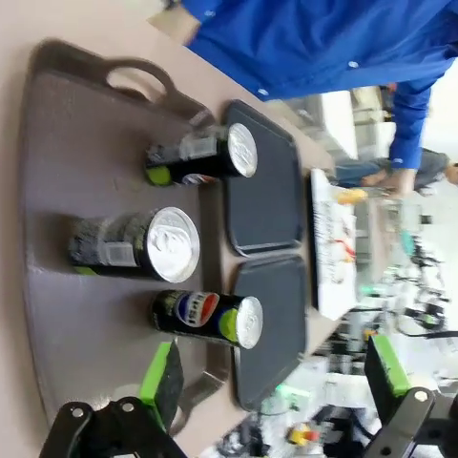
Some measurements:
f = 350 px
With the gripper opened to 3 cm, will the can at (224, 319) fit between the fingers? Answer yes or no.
No
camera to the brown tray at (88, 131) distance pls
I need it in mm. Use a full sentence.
The distance between the lens and the brown tray at (88, 131) is 304 mm.
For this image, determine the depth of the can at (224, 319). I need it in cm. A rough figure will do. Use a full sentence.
The can at (224, 319) appears at a camera distance of 32 cm.
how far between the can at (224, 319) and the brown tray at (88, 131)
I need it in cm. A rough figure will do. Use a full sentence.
In the real scene, the can at (224, 319) and the brown tray at (88, 131) are separated by 23 cm, point to point.
